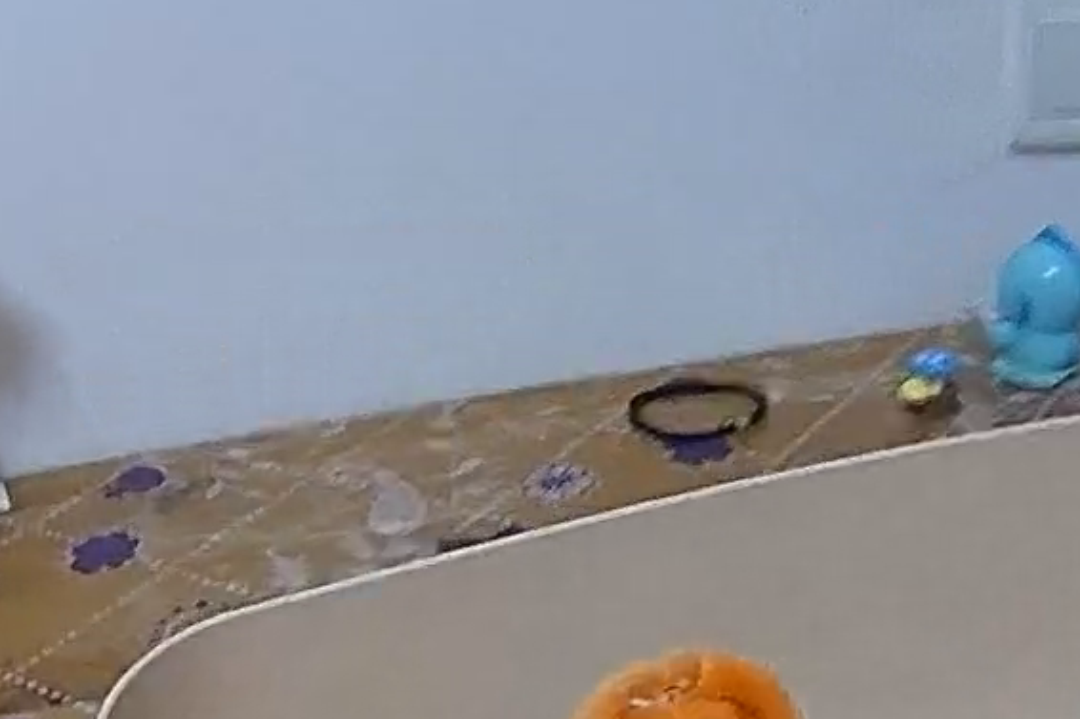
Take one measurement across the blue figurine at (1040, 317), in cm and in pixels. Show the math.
Real size ≈ 7.6 cm
Edges: (1026, 388), (1058, 229)
Apparent size = √((1058 - 1026)² + (388 - 229)²) = 162 px
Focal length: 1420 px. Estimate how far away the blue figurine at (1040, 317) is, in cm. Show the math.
Distance from the camera = focal length · real size / apparent size = 1420 · 7.6 / 162 = 66.6 cm
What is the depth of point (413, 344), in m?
0.644
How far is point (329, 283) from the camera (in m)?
0.618
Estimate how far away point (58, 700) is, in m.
0.476
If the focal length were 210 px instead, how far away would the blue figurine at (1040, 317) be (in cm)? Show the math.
Distance from the camera = focal length · real size / apparent size = 210 · 7.6 / 162 = 9.9 cm
